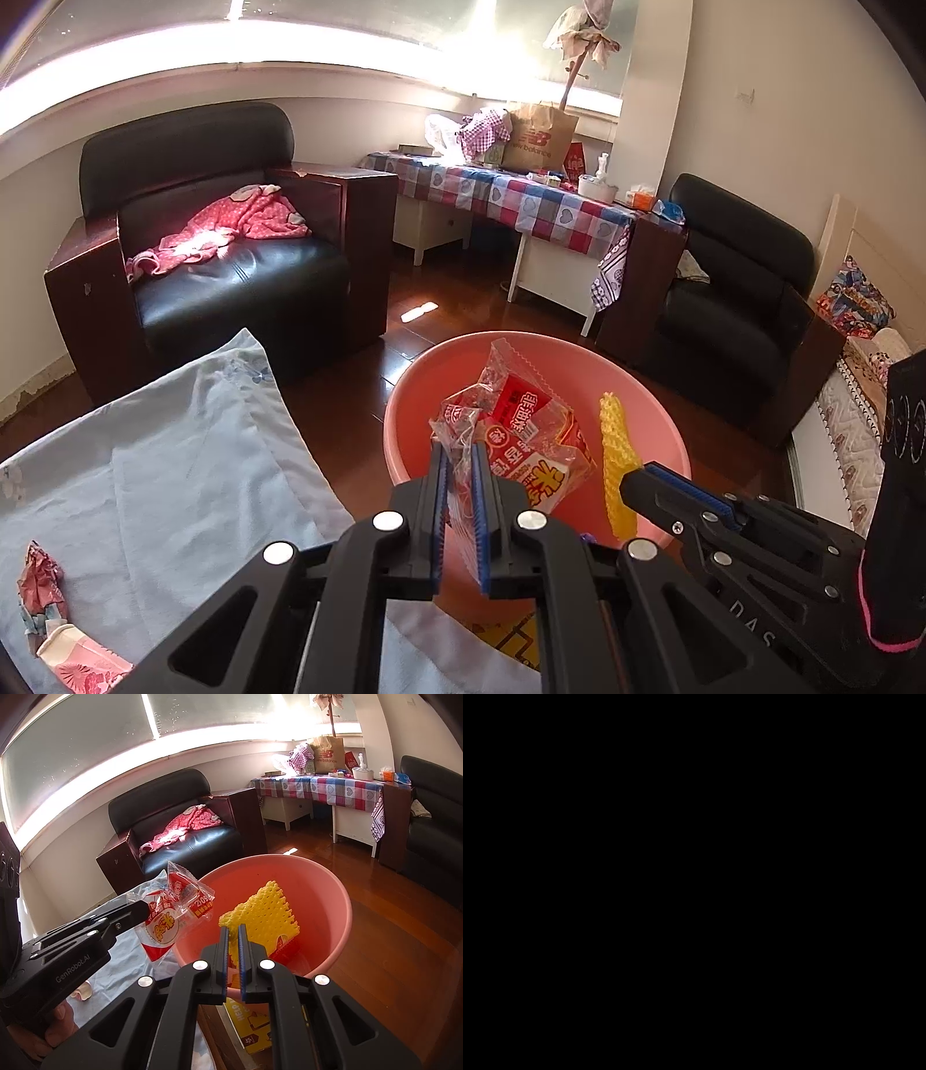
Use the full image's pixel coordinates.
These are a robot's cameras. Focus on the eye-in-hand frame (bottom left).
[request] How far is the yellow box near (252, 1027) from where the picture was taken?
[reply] Depth: 26.3cm.
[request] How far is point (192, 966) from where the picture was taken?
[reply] Depth: 7.6cm.
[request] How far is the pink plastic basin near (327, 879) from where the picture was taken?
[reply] Depth: 21.4cm.
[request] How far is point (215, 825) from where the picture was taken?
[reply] Depth: 104.3cm.
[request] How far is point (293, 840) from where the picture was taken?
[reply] Depth: 143.0cm.
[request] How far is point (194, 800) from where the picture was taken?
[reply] Depth: 122.3cm.
